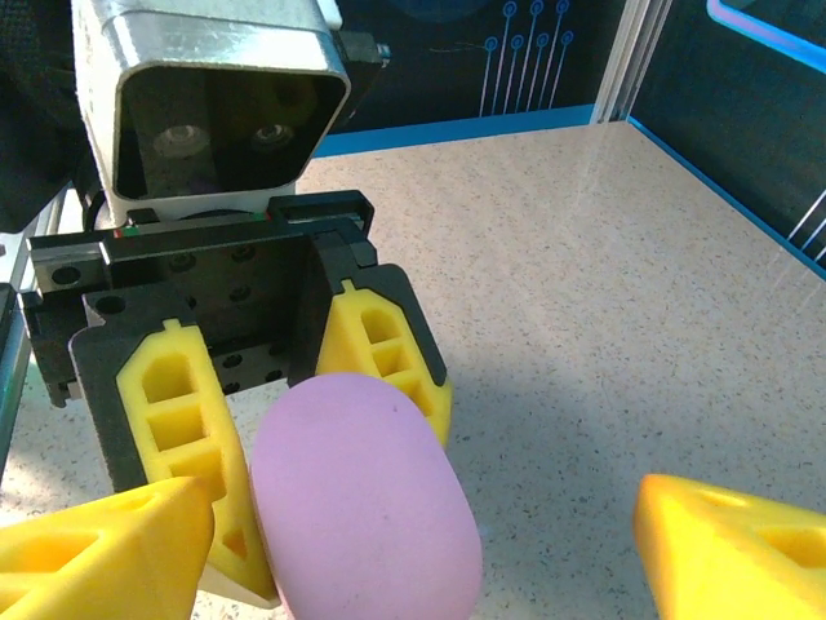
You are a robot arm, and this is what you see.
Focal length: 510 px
Q1. What lateral and vertical jog brings the TCP onto the line toward the lilac case near (368, 504)? A rough figure will do. Answer in a sentence.
A1. The planar move that aligns the end effector with the lilac case near (368, 504) is 1 centimetre to the left and 0 centimetres down.

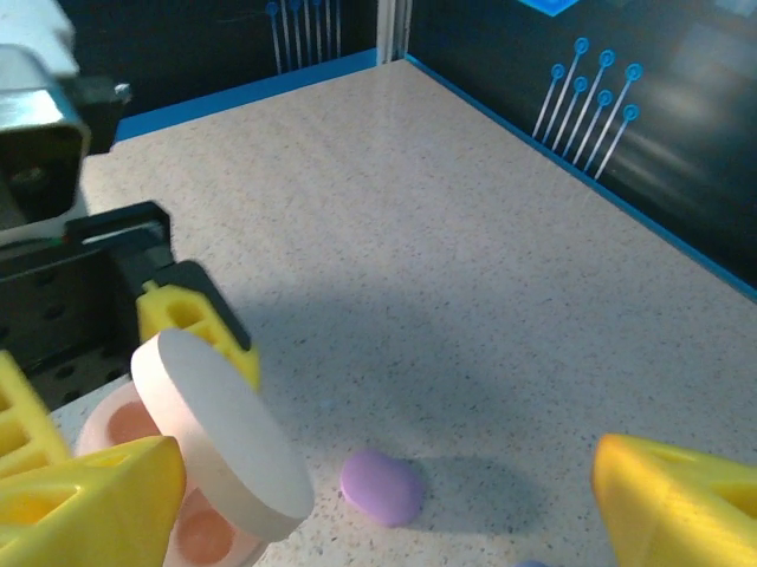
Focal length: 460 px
Q2. What lateral and vertical jog brings the TCP onto the line toward the lilac earbud near (381, 484)? A rough figure will do. Answer in a sentence.
A2. The planar move that aligns the end effector with the lilac earbud near (381, 484) is 0 centimetres to the left and 19 centimetres down.

